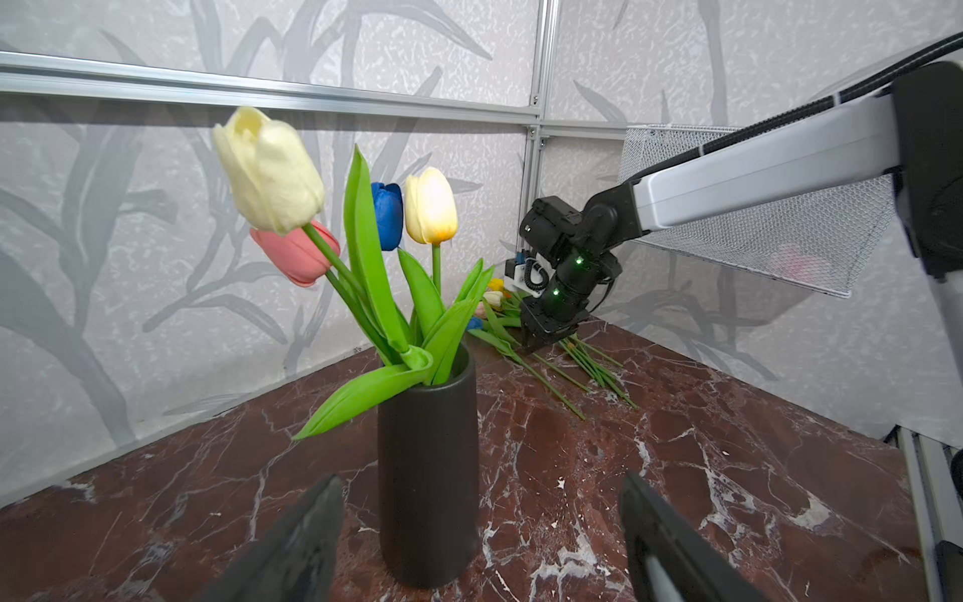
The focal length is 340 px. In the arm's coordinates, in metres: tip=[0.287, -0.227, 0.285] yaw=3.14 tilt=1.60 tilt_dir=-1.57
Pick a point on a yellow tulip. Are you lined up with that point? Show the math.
Yellow tulip: at (269, 168)
Spot straight below the gripper: below the picture
Error right in the picture ≈ -0.079 m
Error up in the picture ≈ 0.067 m
Picture right, in the arm's axes = (cos(yaw), sin(yaw)) = (cos(3.14), sin(3.14)) = (-1.000, 0.002)
Picture up, in the arm's axes = (-sin(yaw), cos(yaw)) = (-0.002, -1.000)
Move = error right × picture right + error up × picture up = -0.079 × (-1.000, 0.002) + 0.067 × (-0.002, -1.000) = (0.079, -0.067) m
Goal = tip + move = (0.287, -0.227) + (0.079, -0.067) = (0.366, -0.294) m
Length of the move = √(0.079² + (-0.067)²) = 0.104 m
Lined up (within 0.02 m)? 0.104 ≥ 0.02, so no
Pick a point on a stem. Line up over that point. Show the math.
Stem: at (436, 254)
Spot straight below the gripper: below the picture
Error right in the picture ≈ -0.029 m
Error up in the picture ≈ 0.167 m
Picture right, in the arm's axes = (cos(yaw), sin(yaw)) = (cos(3.14), sin(3.14)) = (-1.000, 0.002)
Picture up, in the arm's axes = (-sin(yaw), cos(yaw)) = (-0.002, -1.000)
Move = error right × picture right + error up × picture up = -0.029 × (-1.000, 0.002) + 0.167 × (-0.002, -1.000) = (0.029, -0.167) m
Goal = tip + move = (0.287, -0.227) + (0.029, -0.167) = (0.316, -0.394) m
Length of the move = √(0.029² + (-0.167)²) = 0.169 m
Lined up already (within 0.02 m)? 0.169 ≥ 0.02, so no
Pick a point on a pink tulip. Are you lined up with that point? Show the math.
Pink tulip: at (292, 252)
Spot straight below the gripper: below the picture
Error right in the picture ≈ -0.107 m
Error up in the picture ≈ 0.125 m
Picture right, in the arm's axes = (cos(yaw), sin(yaw)) = (cos(3.14), sin(3.14)) = (-1.000, 0.002)
Picture up, in the arm's axes = (-sin(yaw), cos(yaw)) = (-0.002, -1.000)
Move = error right × picture right + error up × picture up = -0.107 × (-1.000, 0.002) + 0.125 × (-0.002, -1.000) = (0.107, -0.125) m
Goal = tip + move = (0.287, -0.227) + (0.107, -0.125) = (0.394, -0.352) m
Length of the move = √(0.107² + (-0.125)²) = 0.165 m
Lined up (within 0.02 m)? 0.165 ≥ 0.02, so no
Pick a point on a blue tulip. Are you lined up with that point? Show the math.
Blue tulip: at (389, 211)
Spot straight below the gripper: below the picture
Error right in the picture ≈ -0.060 m
Error up in the picture ≈ 0.166 m
Picture right, in the arm's axes = (cos(yaw), sin(yaw)) = (cos(3.14), sin(3.14)) = (-1.000, 0.002)
Picture up, in the arm's axes = (-sin(yaw), cos(yaw)) = (-0.002, -1.000)
Move = error right × picture right + error up × picture up = -0.060 × (-1.000, 0.002) + 0.166 × (-0.002, -1.000) = (0.060, -0.166) m
Goal = tip + move = (0.287, -0.227) + (0.060, -0.166) = (0.347, -0.393) m
Length of the move = √(0.060² + (-0.166)²) = 0.177 m
Lined up (within 0.02 m)? 0.177 ≥ 0.02, so no
